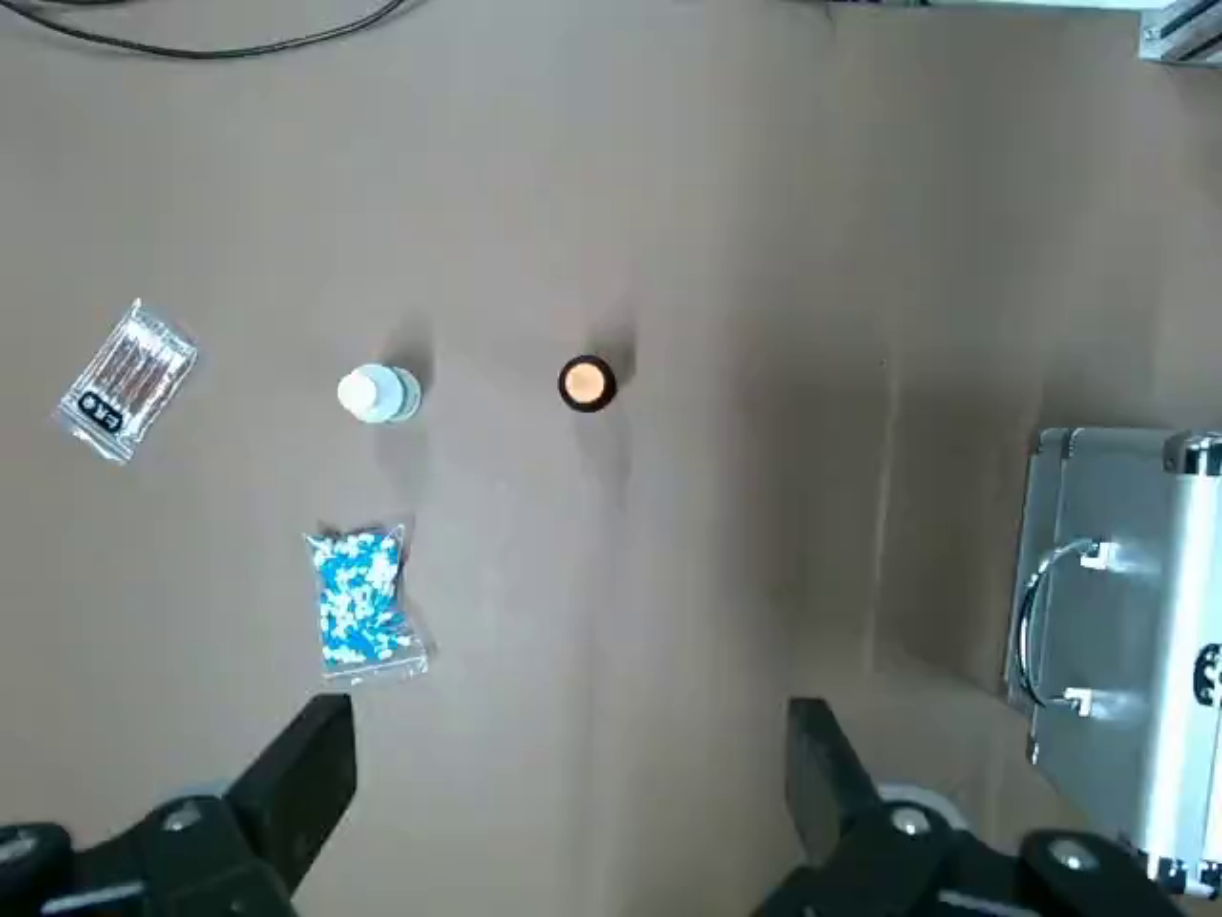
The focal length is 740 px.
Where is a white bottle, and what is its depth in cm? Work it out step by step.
Location: (379, 392)
Endpoints: (379, 365), (379, 423)
Apparent size = 423 − 365 = 58 px
True size ≈ 4.4 cm
Distance from the camera = focal length × true size / apparent size = 740 × 4.4 / 58 = 56.1 cm
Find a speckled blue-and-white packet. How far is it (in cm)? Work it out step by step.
Location: (367, 631)
Endpoints: (359, 529), (376, 673)
Apparent size = √((376 − 359)² + (673 − 529)²) = 145 px
True size ≈ 13.1 cm
Distance from the camera = focal length × true size / apparent size = 740 × 13.1 / 145 = 66.9 cm
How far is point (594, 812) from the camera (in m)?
0.678
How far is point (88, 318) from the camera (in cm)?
64.3
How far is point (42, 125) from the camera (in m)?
0.630
